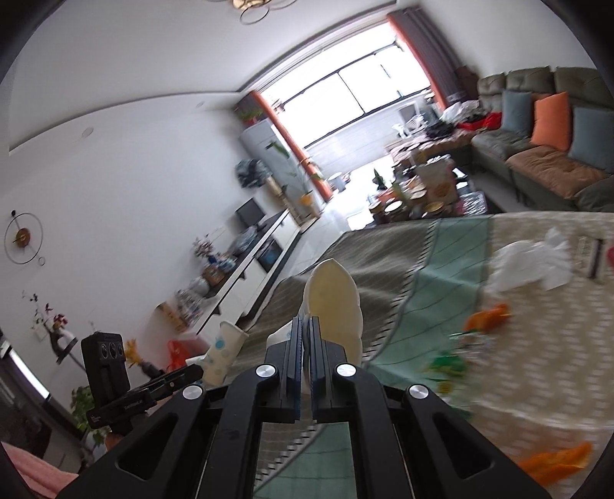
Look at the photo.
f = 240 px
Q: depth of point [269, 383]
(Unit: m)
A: 0.07
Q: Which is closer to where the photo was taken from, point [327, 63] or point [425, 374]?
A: point [425, 374]
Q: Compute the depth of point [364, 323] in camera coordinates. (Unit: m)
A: 0.26
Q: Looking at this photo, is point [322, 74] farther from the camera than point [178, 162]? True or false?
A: True.
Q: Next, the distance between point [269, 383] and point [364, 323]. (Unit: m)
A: 0.21
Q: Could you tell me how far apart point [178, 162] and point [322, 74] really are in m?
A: 3.52
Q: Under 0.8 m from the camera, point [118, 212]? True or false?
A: False.
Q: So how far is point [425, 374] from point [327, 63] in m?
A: 4.96
